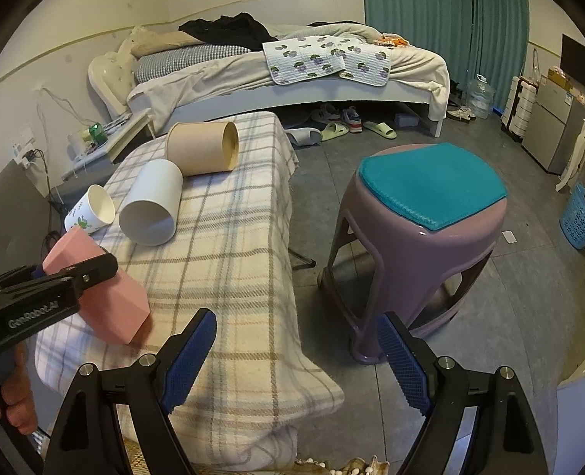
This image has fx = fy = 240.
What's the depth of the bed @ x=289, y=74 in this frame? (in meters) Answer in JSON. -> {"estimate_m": 1.035}
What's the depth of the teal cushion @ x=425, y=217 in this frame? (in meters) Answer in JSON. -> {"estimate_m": 0.293}
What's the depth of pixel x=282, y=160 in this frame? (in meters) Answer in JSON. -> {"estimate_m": 0.373}
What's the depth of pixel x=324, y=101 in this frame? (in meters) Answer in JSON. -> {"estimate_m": 1.164}
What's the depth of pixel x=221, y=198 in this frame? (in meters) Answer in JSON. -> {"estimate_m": 0.293}
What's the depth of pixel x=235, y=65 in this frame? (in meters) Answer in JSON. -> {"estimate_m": 1.000}
